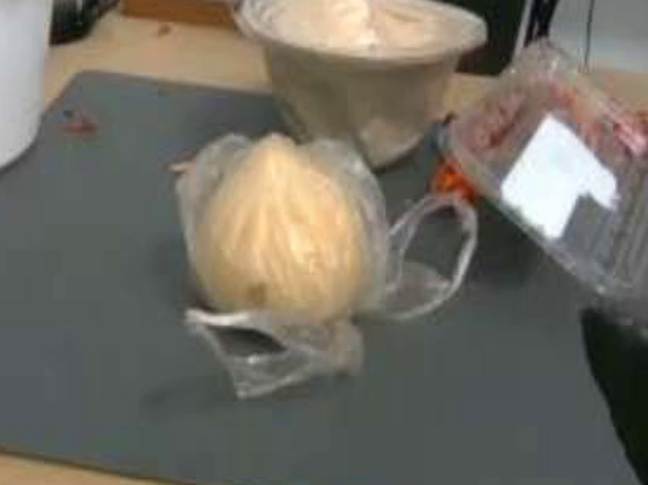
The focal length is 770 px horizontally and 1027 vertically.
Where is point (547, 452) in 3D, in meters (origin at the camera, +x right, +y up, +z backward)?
(0.083, -0.060, -0.307)

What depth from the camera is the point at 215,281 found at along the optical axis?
1.057ft

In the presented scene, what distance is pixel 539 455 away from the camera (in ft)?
1.00

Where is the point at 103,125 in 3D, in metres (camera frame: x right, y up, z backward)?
(-0.152, 0.061, -0.518)

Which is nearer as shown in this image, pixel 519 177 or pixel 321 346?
pixel 321 346

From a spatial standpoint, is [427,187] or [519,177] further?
[427,187]

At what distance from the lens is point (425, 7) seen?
613mm

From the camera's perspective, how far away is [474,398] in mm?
328

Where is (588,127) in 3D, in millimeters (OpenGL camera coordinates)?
(159, 53, -510)

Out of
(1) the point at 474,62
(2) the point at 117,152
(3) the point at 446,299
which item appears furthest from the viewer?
(1) the point at 474,62

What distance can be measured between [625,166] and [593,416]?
199 mm

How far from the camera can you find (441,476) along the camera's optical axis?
0.939ft

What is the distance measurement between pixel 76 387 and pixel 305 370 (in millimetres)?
94

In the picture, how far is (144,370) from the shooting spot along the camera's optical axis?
30.8 cm

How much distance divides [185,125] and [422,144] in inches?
6.56

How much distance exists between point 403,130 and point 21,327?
267mm

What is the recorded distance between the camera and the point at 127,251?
1.261 ft

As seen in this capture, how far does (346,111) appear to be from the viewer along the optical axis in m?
0.47

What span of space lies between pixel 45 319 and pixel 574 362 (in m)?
0.24

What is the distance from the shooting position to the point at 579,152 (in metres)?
0.48

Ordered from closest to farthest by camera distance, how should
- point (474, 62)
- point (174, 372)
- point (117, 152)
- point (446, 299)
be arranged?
point (174, 372) < point (446, 299) < point (117, 152) < point (474, 62)
